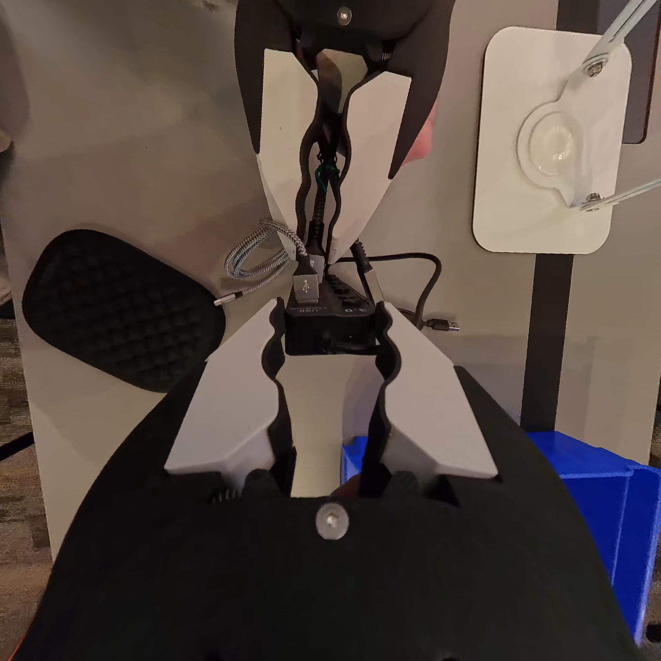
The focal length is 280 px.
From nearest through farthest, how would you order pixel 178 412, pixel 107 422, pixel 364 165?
pixel 178 412, pixel 364 165, pixel 107 422

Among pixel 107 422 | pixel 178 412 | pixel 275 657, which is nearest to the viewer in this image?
pixel 275 657

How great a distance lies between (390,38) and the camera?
0.12 metres

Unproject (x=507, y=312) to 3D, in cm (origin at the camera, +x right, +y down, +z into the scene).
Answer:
(21.2, -2.1, 33.3)

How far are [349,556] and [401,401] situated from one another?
4.1cm

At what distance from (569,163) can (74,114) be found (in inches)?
20.29

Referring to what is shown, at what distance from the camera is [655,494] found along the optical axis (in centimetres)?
26.2

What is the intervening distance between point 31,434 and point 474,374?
3.050ft

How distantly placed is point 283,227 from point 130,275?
0.21m

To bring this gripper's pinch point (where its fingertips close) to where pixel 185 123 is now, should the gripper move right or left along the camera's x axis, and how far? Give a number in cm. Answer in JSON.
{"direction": "left", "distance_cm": 14.7}

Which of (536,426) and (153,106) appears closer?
(153,106)

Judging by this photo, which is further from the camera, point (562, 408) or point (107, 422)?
point (562, 408)

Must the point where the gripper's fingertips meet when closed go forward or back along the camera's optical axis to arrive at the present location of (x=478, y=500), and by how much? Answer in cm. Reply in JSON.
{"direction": "back", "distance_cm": 9.6}

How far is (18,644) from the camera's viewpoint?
3.699ft

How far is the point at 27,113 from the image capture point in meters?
0.27

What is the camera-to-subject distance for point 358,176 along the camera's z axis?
142 millimetres

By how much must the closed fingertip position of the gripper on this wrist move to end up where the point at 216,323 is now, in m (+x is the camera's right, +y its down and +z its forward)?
(-0.121, 0.007, 0.140)

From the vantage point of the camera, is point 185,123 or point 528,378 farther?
point 528,378

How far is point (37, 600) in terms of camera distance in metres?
1.11

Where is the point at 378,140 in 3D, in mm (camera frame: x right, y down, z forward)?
(24, -92, 135)

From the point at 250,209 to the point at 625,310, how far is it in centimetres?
46.6

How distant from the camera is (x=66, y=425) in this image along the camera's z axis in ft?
1.00

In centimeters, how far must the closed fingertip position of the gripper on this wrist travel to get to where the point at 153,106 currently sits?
29.8

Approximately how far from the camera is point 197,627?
38mm

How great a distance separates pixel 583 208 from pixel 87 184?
51.9 cm

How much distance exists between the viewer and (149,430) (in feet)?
0.23

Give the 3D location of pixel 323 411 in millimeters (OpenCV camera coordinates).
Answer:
(-8, 96, 330)
